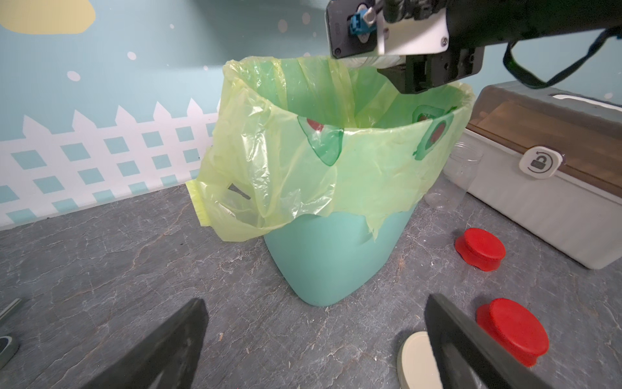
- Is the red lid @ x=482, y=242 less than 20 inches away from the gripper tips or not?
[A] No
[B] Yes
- B
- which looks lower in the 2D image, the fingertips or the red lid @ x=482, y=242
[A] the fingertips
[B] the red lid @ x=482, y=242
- A
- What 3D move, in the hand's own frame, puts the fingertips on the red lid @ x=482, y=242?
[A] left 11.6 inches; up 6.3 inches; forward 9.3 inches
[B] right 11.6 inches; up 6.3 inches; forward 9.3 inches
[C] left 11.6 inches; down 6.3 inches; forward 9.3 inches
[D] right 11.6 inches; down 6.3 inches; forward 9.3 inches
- D
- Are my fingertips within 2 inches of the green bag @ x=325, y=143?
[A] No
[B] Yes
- A
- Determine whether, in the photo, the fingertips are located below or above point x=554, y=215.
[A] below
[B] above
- A
